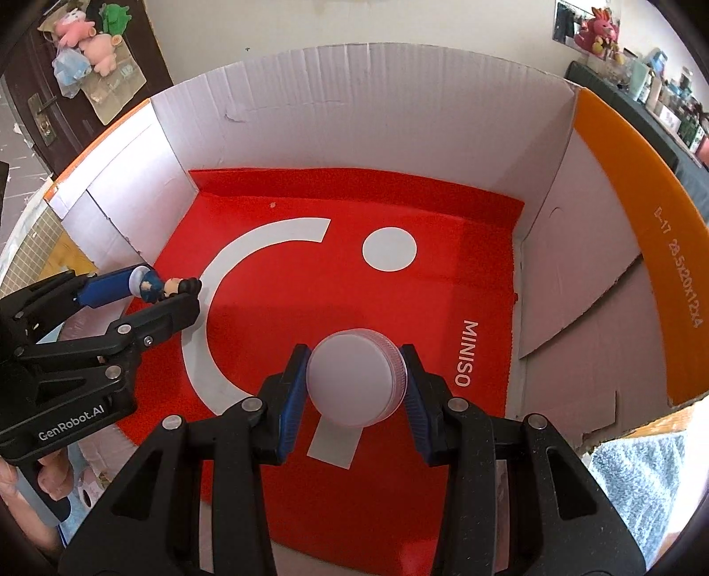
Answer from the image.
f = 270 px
more distant: the round white lidded jar located at (354, 377) or the red printed bag located at (354, 274) = The red printed bag.
more distant of the surface at (156, 213) / the surface at (464, 189) = The surface at (156, 213).
the surface at (566, 257) distance to camera = 9.5 cm.
the surface at (526, 104) ↔ the red printed bag located at (354, 274) distance = 13.0 cm.
deeper object, the surface at (387, 350) vs the surface at (527, 291) = The surface at (527, 291).
the surface at (229, 347) camera depth = 13.8 cm.
the surface at (526, 104) z-depth = 8.8 cm.
